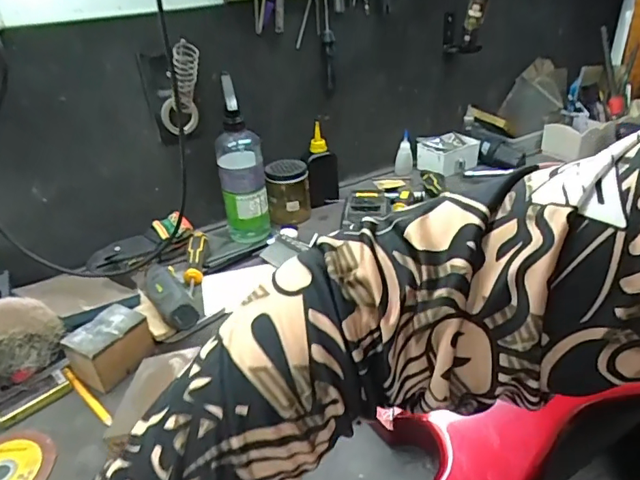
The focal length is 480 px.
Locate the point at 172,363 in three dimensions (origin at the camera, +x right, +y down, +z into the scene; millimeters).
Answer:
(-151, 127, 492)

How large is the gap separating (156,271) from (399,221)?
1.490 ft

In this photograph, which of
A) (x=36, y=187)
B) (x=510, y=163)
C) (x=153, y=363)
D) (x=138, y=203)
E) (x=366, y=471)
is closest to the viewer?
(x=366, y=471)

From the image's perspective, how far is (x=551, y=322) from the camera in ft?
0.720

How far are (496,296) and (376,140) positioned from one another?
90.2 centimetres

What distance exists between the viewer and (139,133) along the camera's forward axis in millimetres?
701

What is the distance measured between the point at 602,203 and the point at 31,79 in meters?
0.675

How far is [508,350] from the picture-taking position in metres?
0.225

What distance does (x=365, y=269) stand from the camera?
248mm

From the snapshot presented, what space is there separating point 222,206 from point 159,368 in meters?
0.335

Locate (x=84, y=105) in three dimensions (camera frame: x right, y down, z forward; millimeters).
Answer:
(-324, -185, 660)

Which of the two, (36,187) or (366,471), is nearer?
(366,471)

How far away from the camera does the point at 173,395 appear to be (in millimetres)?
242

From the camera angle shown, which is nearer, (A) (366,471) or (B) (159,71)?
(A) (366,471)

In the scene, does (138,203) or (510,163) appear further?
(510,163)

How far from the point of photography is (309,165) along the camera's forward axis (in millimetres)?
803

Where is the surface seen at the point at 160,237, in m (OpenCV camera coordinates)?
(-0.241, -0.004, 0.722)

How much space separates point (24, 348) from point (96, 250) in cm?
25.4

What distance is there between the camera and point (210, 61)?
2.191 ft

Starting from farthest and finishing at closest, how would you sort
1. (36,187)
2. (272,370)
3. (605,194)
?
(36,187)
(272,370)
(605,194)

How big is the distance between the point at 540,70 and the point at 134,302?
2.959 feet

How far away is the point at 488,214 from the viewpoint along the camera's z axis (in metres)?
0.233

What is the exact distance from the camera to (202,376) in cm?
24.1
